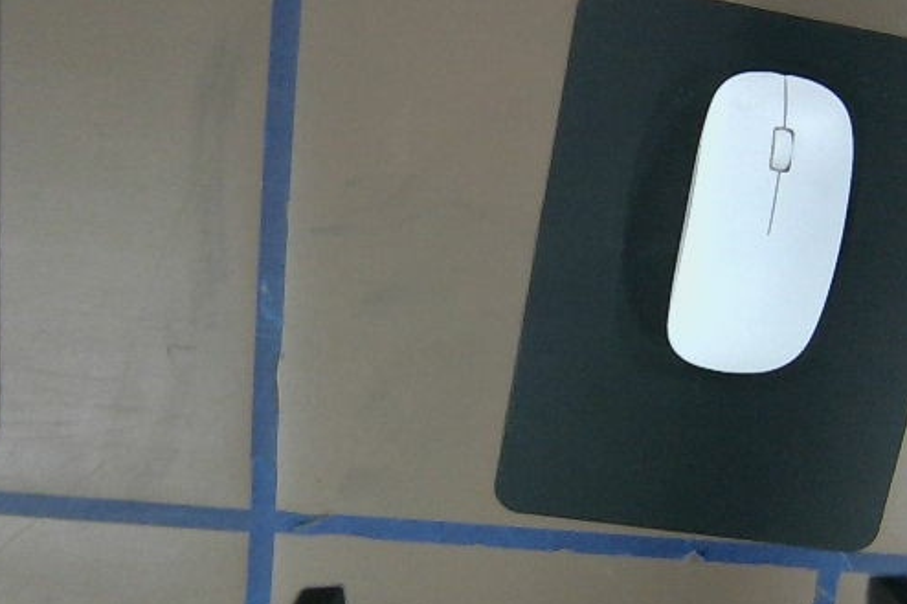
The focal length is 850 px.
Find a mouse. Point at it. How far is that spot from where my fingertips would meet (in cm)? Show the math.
Where the fingertips would meet: at (600, 599), depth ~ 16.0 cm
Mouse: at (773, 167), depth ~ 30.2 cm
Ahead = object depth - fingertip depth = 30.2 - 16.0 = 14.2 cm
Right of the fingertips ~ 7.1 cm
Down from the fingertips ~ -10.1 cm
Straight-line distance = sqrt(ahead**2 + right**2 + down**2) = sqrt(14.2**2 + 7.1**2 + (-10.1)**2) = 18.8 cm
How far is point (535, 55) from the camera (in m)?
0.31
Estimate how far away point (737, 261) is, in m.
0.31
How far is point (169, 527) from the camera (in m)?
0.34
